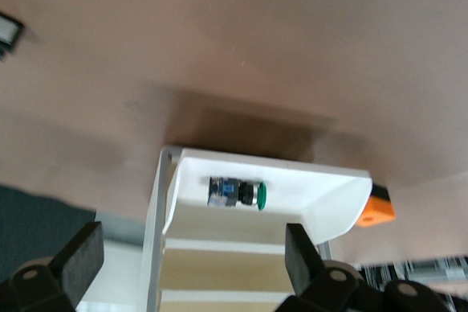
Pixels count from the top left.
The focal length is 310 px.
Between the button seen at 237,194 and the drawer seen at 307,191, the end-of-arm tool is nearest to the button.
